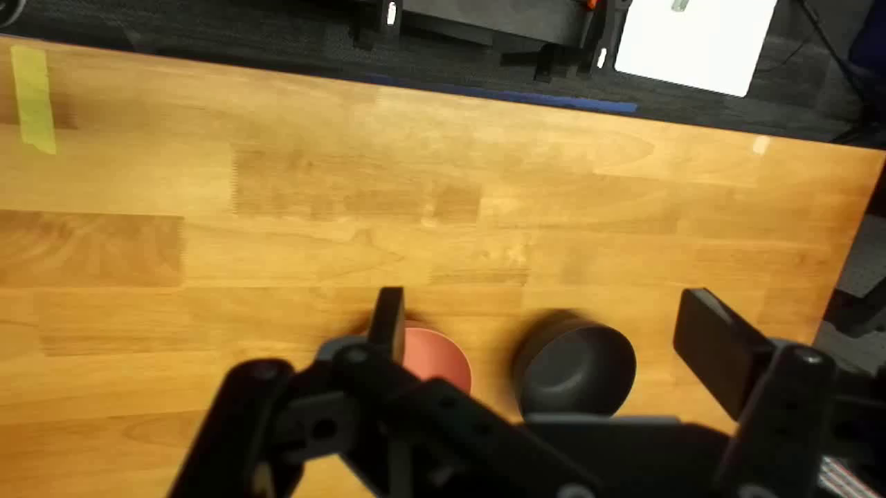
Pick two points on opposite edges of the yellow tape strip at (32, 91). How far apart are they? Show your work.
Real size ≈ 8.7 cm
Opposite edges: (27, 47), (39, 151)
Size in the image = √((39 − 27)² + (151 − 47)²) = 105 px
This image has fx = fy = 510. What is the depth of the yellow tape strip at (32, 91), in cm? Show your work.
Distance = focal length × real size / size in the image = 510 × 8.7 / 105 = 42.3 cm
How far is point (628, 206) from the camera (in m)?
0.664
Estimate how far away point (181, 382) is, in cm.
56.8
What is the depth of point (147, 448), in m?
0.583
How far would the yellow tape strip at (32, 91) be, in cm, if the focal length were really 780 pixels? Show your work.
Distance = focal length × real size / size in the image = 780 × 8.7 / 105 = 64.6 cm
